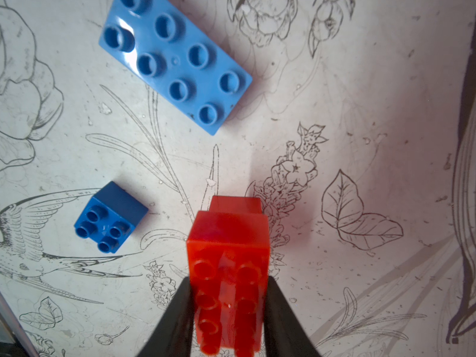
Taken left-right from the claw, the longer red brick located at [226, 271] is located 0.1 cm left.
